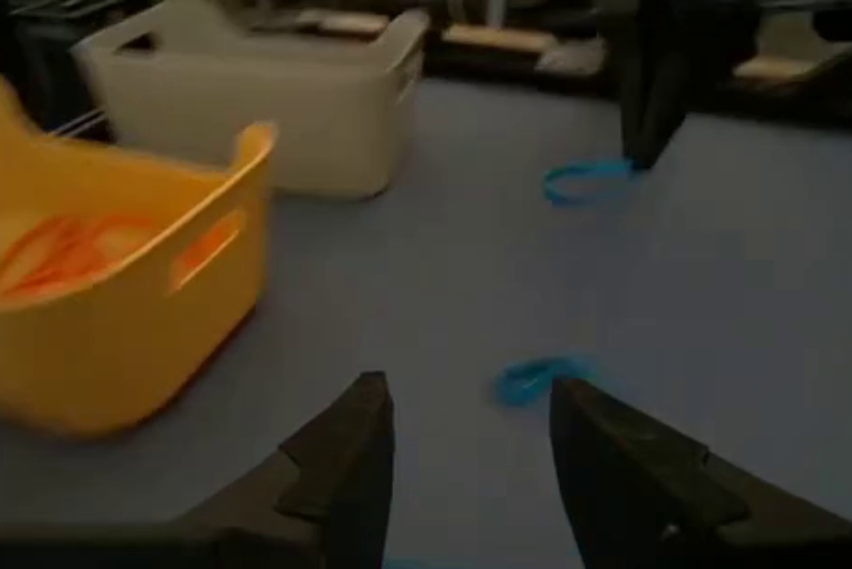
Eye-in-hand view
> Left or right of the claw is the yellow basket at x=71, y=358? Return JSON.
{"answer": "left"}
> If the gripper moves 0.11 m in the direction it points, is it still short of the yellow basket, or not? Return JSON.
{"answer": false}
